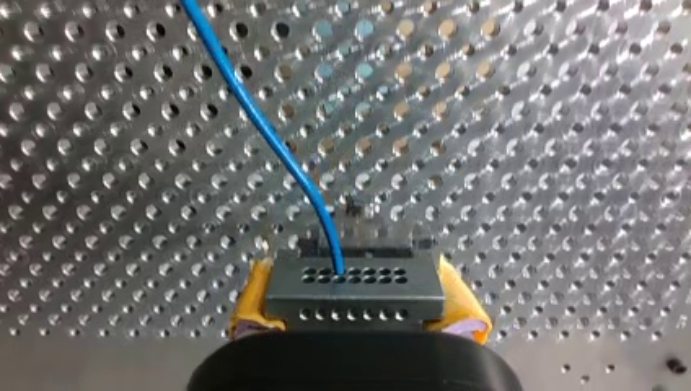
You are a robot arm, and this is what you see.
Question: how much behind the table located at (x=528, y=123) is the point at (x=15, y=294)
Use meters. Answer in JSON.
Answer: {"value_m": 0.061}

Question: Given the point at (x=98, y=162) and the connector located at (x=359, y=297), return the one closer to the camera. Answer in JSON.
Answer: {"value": "connector located at (x=359, y=297)"}

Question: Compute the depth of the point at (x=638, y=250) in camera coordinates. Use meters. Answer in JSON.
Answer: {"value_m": 0.291}

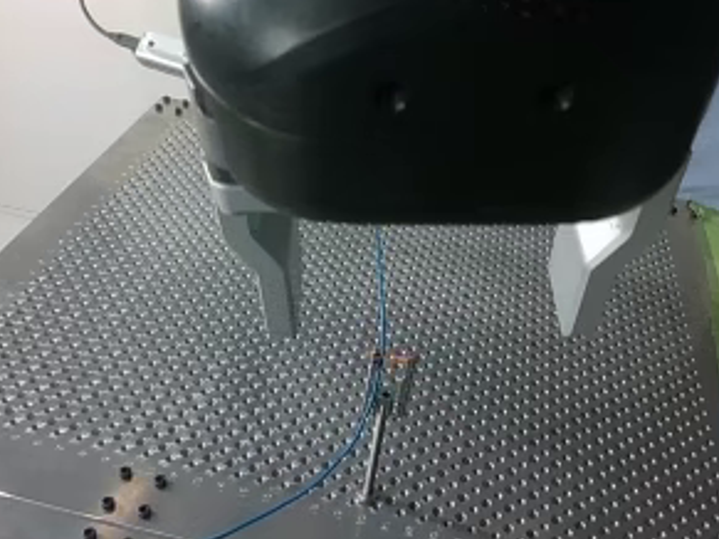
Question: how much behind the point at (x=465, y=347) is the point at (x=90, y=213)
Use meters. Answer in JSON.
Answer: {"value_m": 0.119}

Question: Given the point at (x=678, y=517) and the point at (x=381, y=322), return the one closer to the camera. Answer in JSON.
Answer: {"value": "point at (x=678, y=517)"}

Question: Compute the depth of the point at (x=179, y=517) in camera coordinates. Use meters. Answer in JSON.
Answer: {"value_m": 0.595}

